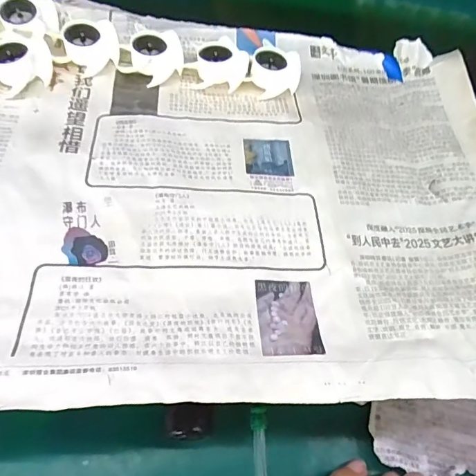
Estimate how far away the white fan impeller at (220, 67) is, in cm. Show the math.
Edge pixels: (184, 65), (249, 65)
Actual size ≈ 4.5 cm
Size in the image = 249 − 184 = 65 px
Focal length ≈ 430 px
Distance from the camera = focal length × actual size ÷ size in the image = 430 × 4.5 ÷ 65 = 29.8 cm
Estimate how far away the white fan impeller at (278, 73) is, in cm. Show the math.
Edge pixels: (265, 39), (265, 100)
Actual size ≈ 4.3 cm
Size in the image = 100 − 39 = 61 px
Distance from the camera = focal length × actual size ÷ size in the image = 430 × 4.3 ÷ 61 = 30.3 cm
